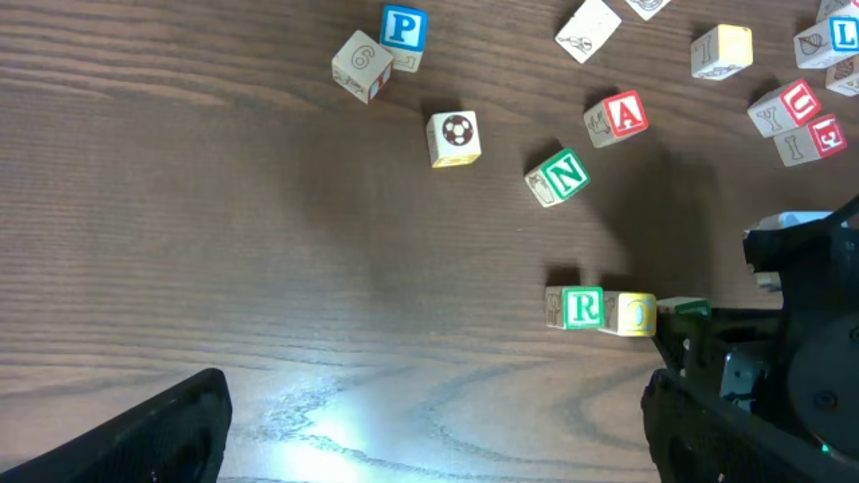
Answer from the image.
Distance from the claw tips to the green-lettered cube at (556,180) is estimated at 240 millimeters.
Right now, the block at (722,51) is 376 millimeters from the gripper tips.
